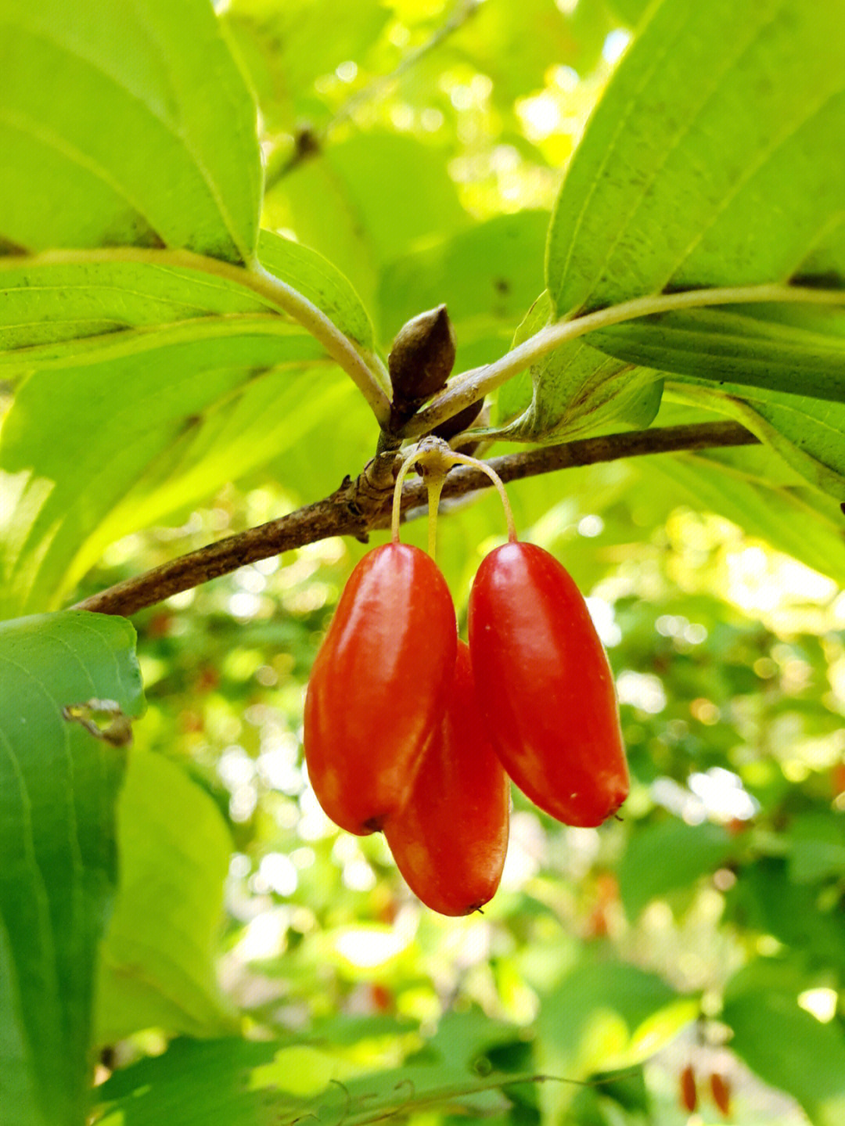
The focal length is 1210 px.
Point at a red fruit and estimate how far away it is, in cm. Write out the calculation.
Location: (378, 686)
Endpoints: (346, 828), (410, 546)
Size in the image = √((410 − 346)² + (828 − 546)²) = 289 px
True size ≈ 1.4 cm
Distance = focal length × true size / size in the image = 1210 × 1.4 / 289 = 5.9 cm
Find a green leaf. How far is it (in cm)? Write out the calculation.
Location: (164, 908)
Endpoints: (158, 1027), (171, 764)
Size in the image = √((171 − 158)² + (1027 − 764)²) = 263 px
True size ≈ 2.5 cm
Distance = focal length × true size / size in the image = 1210 × 2.5 / 263 = 11.5 cm
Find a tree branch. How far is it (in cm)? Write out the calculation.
Location: (372, 507)
Endpoints: (73, 608), (742, 428)
Size in the image = √((742 − 73)² + (608 − 428)²) = 693 px
True size ≈ 4.4 cm
Distance = focal length × true size / size in the image = 1210 × 4.4 / 693 = 7.7 cm
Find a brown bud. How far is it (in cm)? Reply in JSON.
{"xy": [420, 361], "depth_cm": 7.1}
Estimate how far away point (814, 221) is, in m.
0.06
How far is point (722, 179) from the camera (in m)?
0.06
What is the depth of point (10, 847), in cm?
5.5
